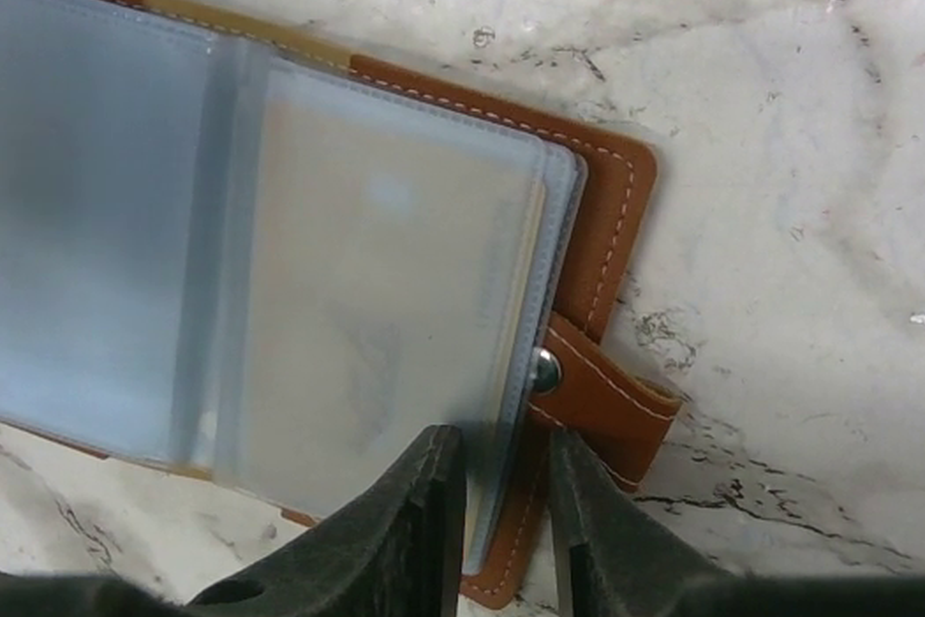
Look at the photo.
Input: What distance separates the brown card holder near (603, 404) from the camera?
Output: About 5.6 inches
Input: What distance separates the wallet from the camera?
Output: About 5.8 inches
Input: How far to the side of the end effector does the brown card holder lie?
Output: 0.7 inches right
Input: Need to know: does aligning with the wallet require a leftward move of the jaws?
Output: Yes
